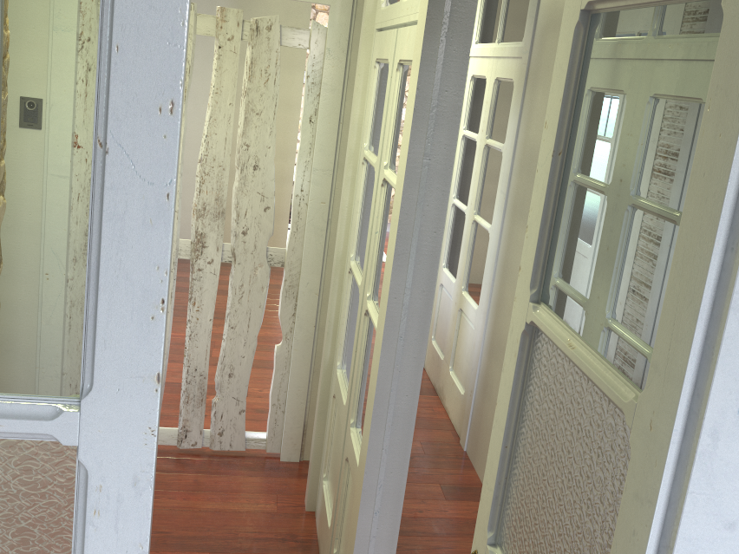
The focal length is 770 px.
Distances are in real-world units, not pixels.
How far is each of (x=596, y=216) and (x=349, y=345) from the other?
2.30 m

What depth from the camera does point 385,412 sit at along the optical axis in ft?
6.73

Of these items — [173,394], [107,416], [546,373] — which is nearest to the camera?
[107,416]

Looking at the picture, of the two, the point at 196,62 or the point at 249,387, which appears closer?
the point at 249,387

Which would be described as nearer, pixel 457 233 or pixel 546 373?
pixel 546 373

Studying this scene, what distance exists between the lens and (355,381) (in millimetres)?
2636

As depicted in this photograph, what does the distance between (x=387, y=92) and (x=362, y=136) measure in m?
0.49

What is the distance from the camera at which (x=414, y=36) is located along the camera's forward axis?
6.91ft

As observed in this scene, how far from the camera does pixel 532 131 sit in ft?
11.6

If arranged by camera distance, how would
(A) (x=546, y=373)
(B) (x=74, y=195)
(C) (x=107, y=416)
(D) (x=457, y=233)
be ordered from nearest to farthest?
(B) (x=74, y=195), (C) (x=107, y=416), (A) (x=546, y=373), (D) (x=457, y=233)

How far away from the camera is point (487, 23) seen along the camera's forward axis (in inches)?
185

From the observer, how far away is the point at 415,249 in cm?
193

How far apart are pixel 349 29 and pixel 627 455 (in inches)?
108

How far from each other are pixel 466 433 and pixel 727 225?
355 centimetres

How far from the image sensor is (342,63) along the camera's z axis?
335 centimetres

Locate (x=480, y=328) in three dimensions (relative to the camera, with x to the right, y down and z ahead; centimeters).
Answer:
(59, 27, 406)

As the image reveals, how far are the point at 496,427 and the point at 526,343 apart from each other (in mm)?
175

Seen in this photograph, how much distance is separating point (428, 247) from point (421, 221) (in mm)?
70

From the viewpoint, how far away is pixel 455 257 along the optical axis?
5.10 metres

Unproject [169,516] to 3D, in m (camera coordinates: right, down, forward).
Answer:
(-0.84, 1.00, 3.31)

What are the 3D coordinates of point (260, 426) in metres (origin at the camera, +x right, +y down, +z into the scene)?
(-0.58, 0.80, 4.18)

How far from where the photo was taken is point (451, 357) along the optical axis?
4625 mm

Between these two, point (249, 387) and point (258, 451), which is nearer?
point (258, 451)
